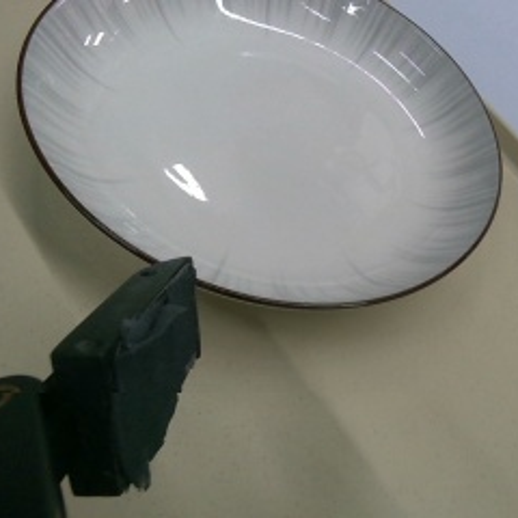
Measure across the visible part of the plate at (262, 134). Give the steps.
True span ≈ 16.9 cm
Edge pixels: (37, 153), (497, 153)
Apparent span = 497 - 37 = 460 px
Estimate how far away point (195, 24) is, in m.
0.21
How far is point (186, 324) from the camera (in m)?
0.09
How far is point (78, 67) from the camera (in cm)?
17.4
